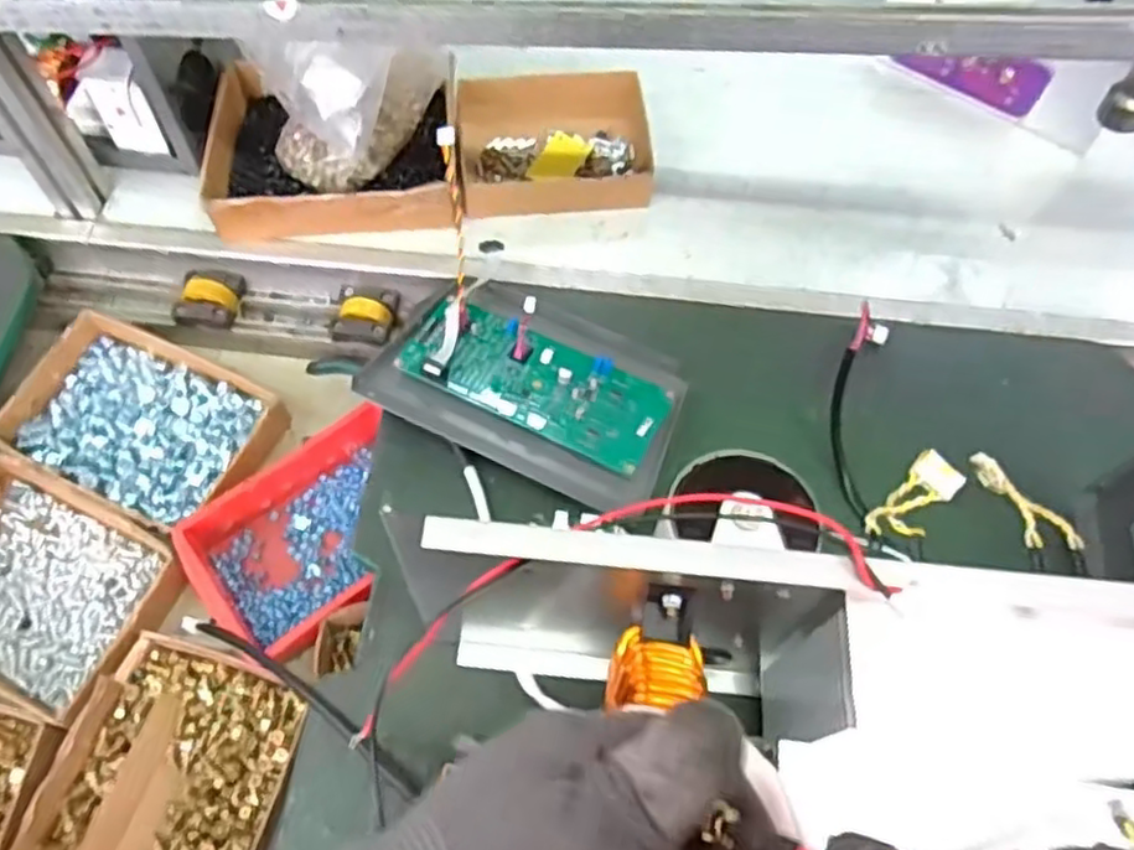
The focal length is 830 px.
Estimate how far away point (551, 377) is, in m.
0.623
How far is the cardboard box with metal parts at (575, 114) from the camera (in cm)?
78.1
